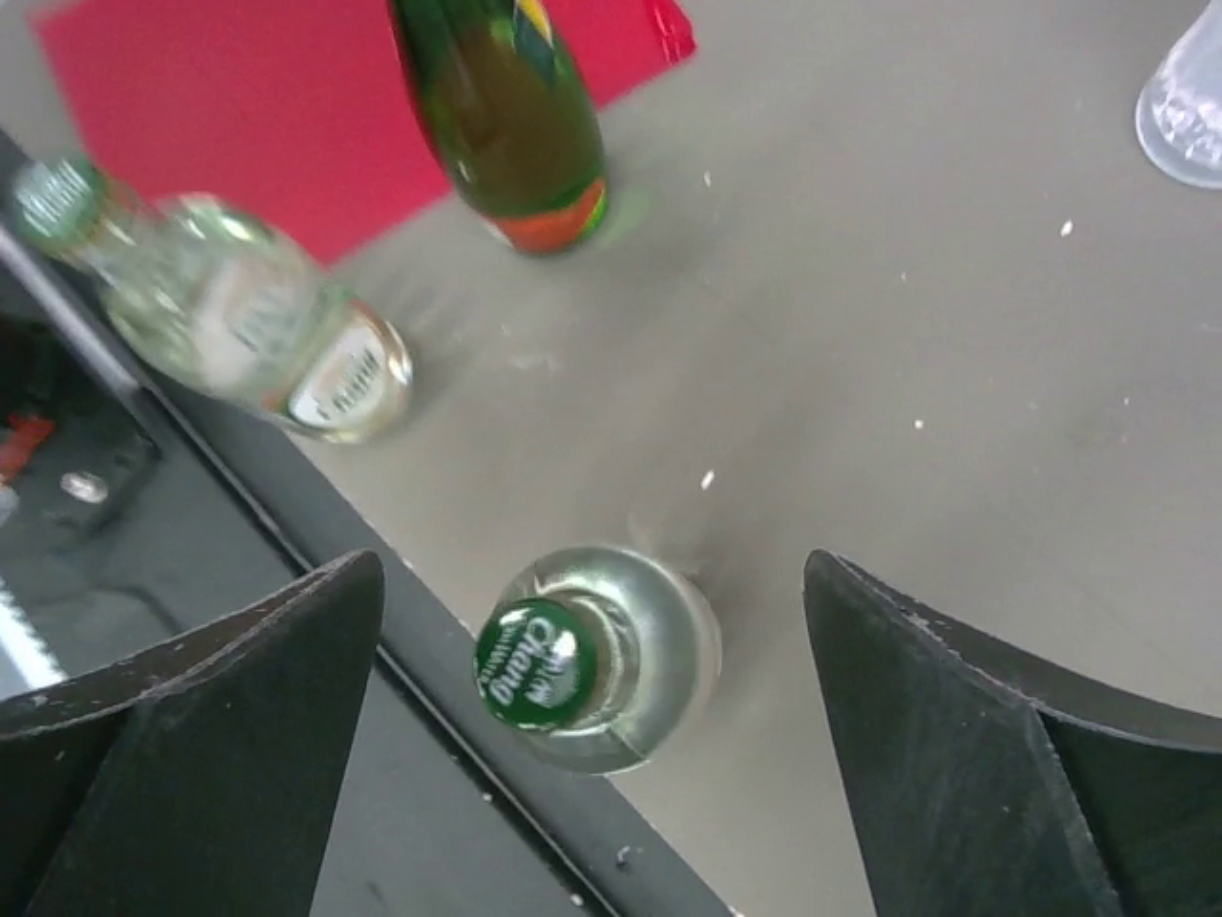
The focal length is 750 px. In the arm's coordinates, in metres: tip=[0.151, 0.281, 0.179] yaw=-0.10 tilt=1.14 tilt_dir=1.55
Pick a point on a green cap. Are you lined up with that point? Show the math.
Green cap: pixel (537, 658)
Going straight down, the gripper lands at: (621, 585)
Offset right in the picture ≈ -0.010 m
Offset up in the picture ≈ -0.017 m
Picture right, in the arm's axes = (cos(yaw), sin(yaw)) = (cos(-0.10), sin(-0.10)) = (0.995, -0.100)
Picture up, in the arm's axes = (-sin(yaw), cos(yaw)) = (0.100, 0.995)
Move = offset right * picture right + offset up * picture up = -0.010 * (0.995, -0.100) + (-0.017) * (0.100, 0.995) = (-0.012, -0.016) m
Goal = tip + move = (0.151, 0.281) + (-0.012, -0.016) = (0.139, 0.265) m
Distance to move = sqrt((-0.012)^2 + (-0.016)^2) = 0.02000 m
Lined up (within 0.02 m)? 0.02000 >= 0.02, so no
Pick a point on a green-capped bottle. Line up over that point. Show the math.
Green-capped bottle: pixel (600, 644)
Going straight down, the gripper lands at: (621, 585)
Offset right in the picture ≈ 0.001 m
Offset up in the picture ≈ -0.015 m
Picture right, in the arm's axes = (cos(yaw), sin(yaw)) = (cos(-0.10), sin(-0.10)) = (0.995, -0.100)
Picture up, in the arm's axes = (-sin(yaw), cos(yaw)) = (0.100, 0.995)
Move = offset right * picture right + offset up * picture up = 0.001 * (0.995, -0.100) + (-0.015) * (0.100, 0.995) = (-0.001, -0.015) m
Goal = tip + move = (0.151, 0.281) + (-0.001, -0.015) = (0.150, 0.266) m
Distance to move = sqrt((-0.001)^2 + (-0.015)^2) = 0.015 m
Already lined up (within 0.02 m)? 0.015 < 0.02, so yes
